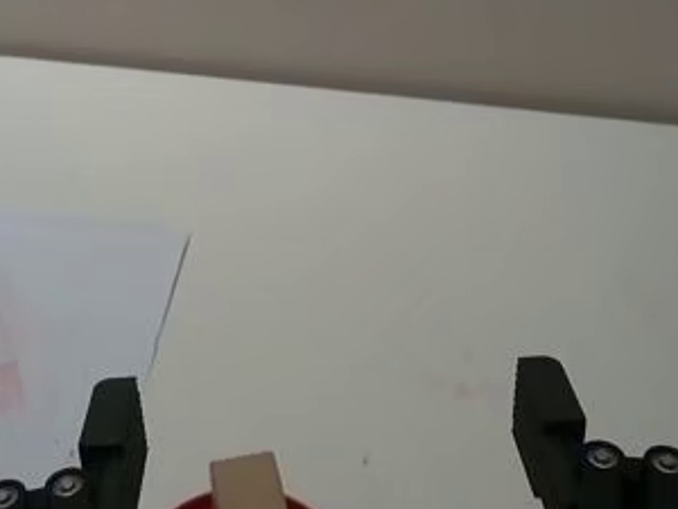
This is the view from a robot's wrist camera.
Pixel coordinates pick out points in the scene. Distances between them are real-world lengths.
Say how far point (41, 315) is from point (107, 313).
2.4cm

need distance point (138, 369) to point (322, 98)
18.3cm

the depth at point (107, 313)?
33.9cm

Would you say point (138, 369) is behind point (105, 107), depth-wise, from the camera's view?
No

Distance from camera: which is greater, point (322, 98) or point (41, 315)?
Point (322, 98)

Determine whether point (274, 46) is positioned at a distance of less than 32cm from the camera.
No

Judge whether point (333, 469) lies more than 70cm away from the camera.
No

